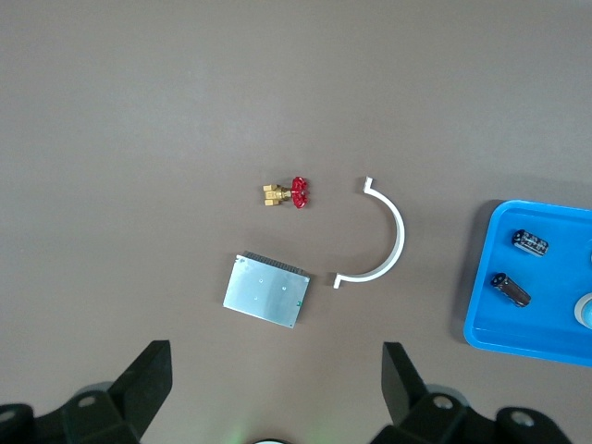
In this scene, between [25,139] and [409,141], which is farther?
[25,139]

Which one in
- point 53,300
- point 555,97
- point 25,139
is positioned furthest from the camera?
point 53,300

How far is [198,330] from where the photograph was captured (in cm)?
67.9

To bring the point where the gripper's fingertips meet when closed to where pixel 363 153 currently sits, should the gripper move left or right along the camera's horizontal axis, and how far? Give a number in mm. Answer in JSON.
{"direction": "right", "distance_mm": 118}

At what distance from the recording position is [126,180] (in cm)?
63.6

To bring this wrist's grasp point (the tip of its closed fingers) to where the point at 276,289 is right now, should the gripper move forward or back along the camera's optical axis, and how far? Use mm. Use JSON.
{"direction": "forward", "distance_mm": 449}

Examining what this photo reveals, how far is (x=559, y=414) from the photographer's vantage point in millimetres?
663

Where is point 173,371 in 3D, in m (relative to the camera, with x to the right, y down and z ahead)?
(-0.246, 0.285, 0.697)

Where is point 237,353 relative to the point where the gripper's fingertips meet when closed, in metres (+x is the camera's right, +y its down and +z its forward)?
(-0.107, 0.182, 0.518)

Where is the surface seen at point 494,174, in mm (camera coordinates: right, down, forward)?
(325, -86, 593)

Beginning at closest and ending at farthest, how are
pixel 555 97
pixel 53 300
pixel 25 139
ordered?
pixel 555 97 < pixel 25 139 < pixel 53 300

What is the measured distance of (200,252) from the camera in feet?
2.137

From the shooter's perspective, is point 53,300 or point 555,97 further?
point 53,300

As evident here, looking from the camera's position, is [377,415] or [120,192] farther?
[377,415]

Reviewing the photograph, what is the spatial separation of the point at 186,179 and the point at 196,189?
0.078ft

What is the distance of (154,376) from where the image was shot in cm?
13.4

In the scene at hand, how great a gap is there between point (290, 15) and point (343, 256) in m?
0.408

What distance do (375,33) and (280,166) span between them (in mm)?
260

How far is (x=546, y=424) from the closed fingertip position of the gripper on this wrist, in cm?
10.4

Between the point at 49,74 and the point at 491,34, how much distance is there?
0.735 m

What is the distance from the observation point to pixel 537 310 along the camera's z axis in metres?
0.628

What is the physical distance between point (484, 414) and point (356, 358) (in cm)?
26.7

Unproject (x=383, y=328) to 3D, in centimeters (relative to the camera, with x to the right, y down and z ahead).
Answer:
(15.4, 18.8, 65.4)

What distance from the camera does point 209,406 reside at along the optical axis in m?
0.706

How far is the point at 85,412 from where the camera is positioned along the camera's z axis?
0.100 metres

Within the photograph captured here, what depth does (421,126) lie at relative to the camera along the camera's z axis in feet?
1.926

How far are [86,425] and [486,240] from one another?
610mm
